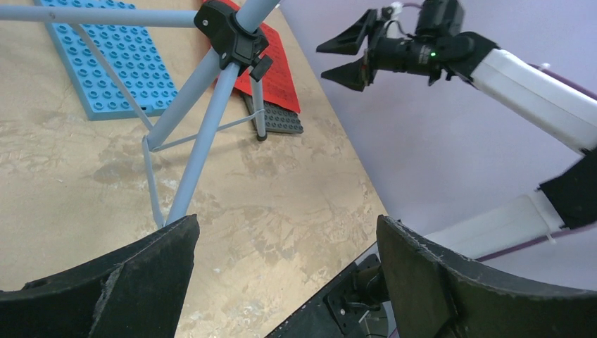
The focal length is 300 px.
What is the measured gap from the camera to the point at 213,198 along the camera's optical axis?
1.462 ft

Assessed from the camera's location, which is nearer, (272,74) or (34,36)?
(34,36)

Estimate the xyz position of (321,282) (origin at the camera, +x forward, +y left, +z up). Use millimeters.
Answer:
(522, -31, -192)

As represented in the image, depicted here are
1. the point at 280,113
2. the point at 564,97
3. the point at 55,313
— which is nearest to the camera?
the point at 55,313

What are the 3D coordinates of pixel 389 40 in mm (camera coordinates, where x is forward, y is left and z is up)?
(529, -152, 230)

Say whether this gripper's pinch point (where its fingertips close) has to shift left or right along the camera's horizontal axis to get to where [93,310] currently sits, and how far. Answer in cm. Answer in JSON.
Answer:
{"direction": "left", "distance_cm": 4.2}

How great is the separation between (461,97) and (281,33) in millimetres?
489

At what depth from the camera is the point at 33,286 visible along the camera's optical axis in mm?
73

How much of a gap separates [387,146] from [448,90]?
19.5cm

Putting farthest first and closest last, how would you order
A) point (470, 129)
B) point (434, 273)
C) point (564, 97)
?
1. point (470, 129)
2. point (564, 97)
3. point (434, 273)

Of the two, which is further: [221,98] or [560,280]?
[560,280]

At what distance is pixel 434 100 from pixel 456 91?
51 millimetres

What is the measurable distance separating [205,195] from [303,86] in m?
0.447

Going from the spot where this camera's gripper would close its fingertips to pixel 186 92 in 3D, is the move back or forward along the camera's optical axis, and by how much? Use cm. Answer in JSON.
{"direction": "forward", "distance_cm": 12.7}

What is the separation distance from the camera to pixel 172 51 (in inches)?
20.24

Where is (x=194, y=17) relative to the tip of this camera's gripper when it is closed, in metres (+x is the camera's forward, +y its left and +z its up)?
(0.092, 0.079, 0.148)

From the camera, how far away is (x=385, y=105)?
779 millimetres

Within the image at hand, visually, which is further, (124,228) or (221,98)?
(124,228)

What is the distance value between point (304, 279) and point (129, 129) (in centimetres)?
34.5

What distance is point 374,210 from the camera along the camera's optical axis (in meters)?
0.759

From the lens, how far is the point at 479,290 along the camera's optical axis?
0.208ft

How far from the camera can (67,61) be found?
14.39 inches

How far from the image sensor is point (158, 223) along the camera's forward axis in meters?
0.304

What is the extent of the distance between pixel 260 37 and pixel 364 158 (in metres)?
0.626

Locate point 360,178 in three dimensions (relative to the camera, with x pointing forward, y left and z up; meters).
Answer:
(0.775, -0.146, -0.018)

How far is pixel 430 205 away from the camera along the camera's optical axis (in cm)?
75.6

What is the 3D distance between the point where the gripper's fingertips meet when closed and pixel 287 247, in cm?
37.0
